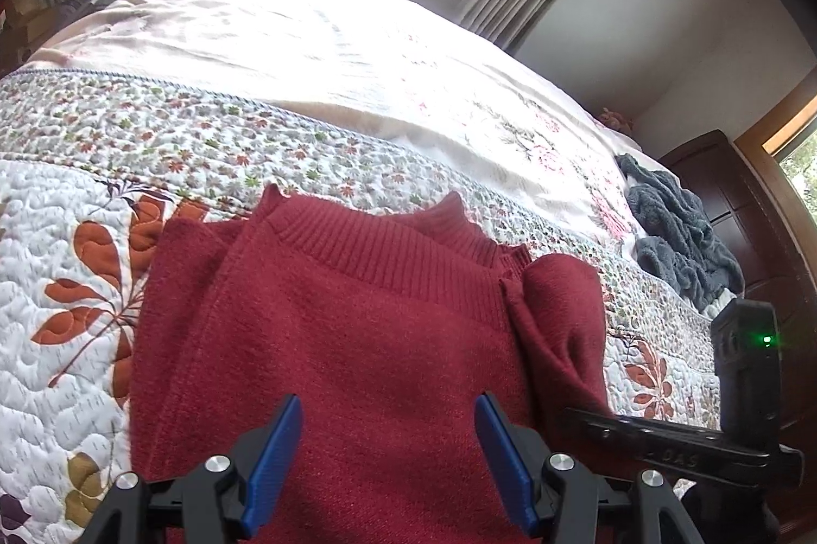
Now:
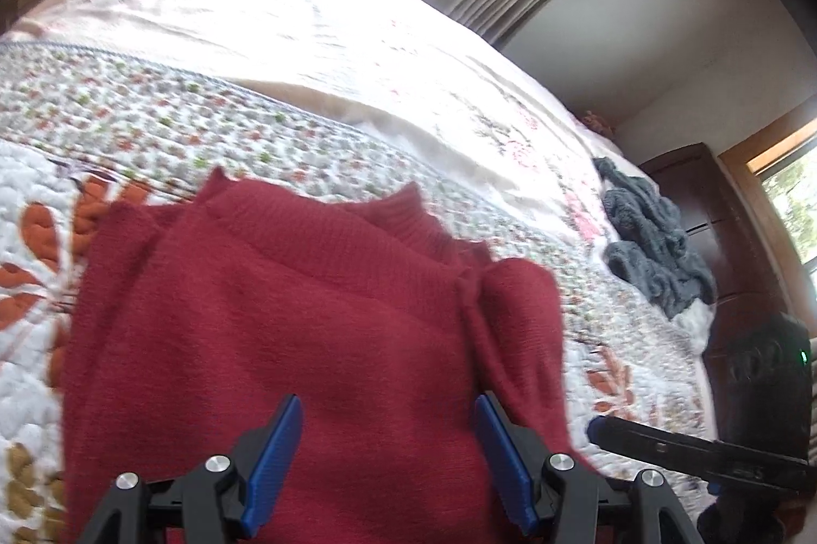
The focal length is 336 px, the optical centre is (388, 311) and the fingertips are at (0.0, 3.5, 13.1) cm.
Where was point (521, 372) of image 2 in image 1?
[568, 364]
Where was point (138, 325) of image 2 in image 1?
[212, 333]
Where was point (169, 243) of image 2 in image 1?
[235, 256]
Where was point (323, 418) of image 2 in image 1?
[392, 414]
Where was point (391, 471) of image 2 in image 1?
[456, 461]
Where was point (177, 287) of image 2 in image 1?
[247, 296]
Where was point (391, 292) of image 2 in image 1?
[444, 296]
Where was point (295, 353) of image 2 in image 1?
[361, 355]
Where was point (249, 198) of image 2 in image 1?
[303, 213]
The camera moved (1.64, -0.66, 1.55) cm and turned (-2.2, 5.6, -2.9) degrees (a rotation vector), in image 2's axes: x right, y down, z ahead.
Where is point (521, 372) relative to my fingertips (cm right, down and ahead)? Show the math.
Match in image 1: (568, 364)
Lens distortion: too large to triangulate
Depth ≈ 22.7 cm
Right of the camera ≈ 9.6 cm
Down from the camera ≈ 4.5 cm
Offset = (right, down, depth) − fingertips = (9.6, 4.5, 22.7) − (0.0, 3.5, 13.1) = (9.6, 1.0, 9.6) cm
Would closing now pinch that exact spot? no
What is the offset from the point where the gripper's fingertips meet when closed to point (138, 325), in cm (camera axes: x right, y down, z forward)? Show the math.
Match in image 1: (212, 333)
Lens distortion: too large to triangulate
Depth ≈ 13.3 cm
Right of the camera ≈ -12.5 cm
Down from the camera ≈ 0.7 cm
Offset = (right, down, depth) − fingertips = (-12.5, 0.7, 13.3) − (0.0, 3.5, 13.1) = (-12.5, -2.8, 0.2) cm
Would closing now pinch that exact spot? no
